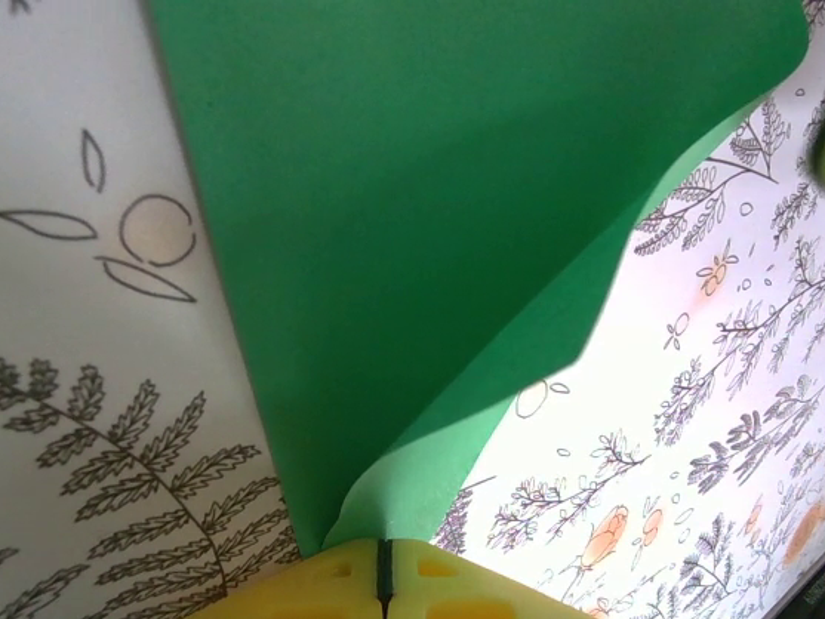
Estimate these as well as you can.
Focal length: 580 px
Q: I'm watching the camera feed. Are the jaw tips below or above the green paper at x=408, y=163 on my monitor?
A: below
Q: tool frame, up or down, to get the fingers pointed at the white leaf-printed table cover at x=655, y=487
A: down
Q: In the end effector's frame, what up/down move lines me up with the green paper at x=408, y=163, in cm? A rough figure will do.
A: up: 6 cm
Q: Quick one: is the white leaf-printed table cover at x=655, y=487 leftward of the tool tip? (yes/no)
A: no
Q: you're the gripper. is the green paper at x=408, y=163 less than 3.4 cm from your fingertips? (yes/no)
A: no
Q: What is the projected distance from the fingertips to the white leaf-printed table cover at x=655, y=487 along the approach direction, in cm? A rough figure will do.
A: approximately 6 cm
